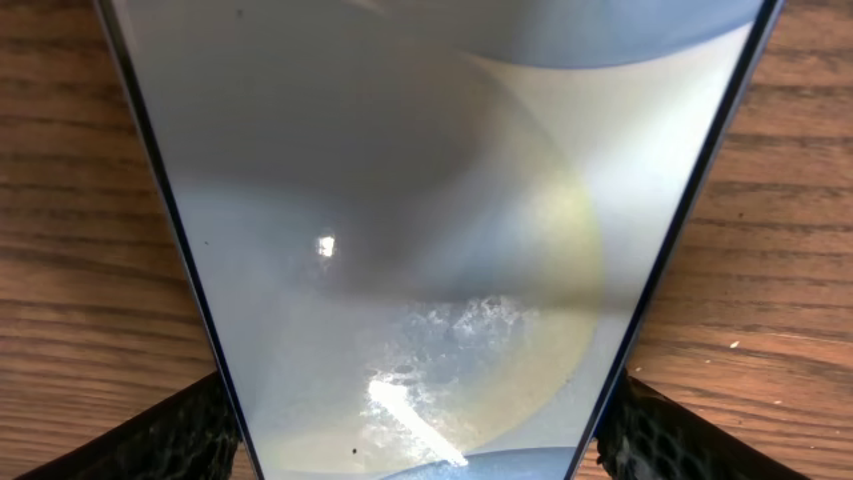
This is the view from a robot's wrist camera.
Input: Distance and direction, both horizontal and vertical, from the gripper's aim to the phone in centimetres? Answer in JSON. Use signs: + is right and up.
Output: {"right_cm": 0.1, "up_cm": 5.6}
